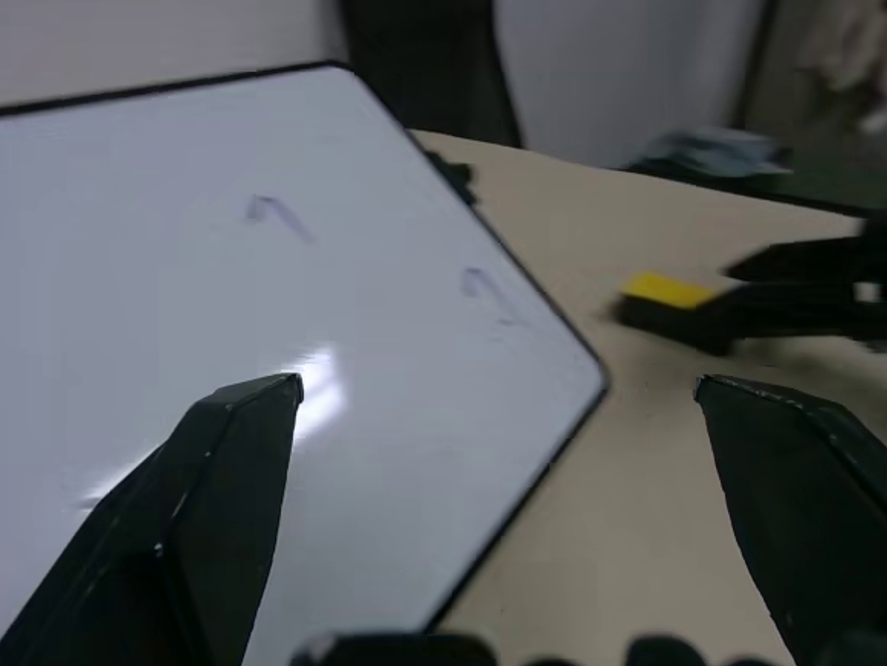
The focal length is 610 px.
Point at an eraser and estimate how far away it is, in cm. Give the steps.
Position in the image: (669, 290)
Edges: (628, 281), (708, 300)
Size in the image = sqrt((708 - 628)^2 + (300 - 281)^2) = 82 px
Real size: about 4.4 cm
Distance = focal length * real size / size in the image = 610 * 4.4 / 82 = 32.7 cm
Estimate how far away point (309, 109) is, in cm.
25.2
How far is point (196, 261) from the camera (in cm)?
18.9
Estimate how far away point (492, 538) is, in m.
0.20
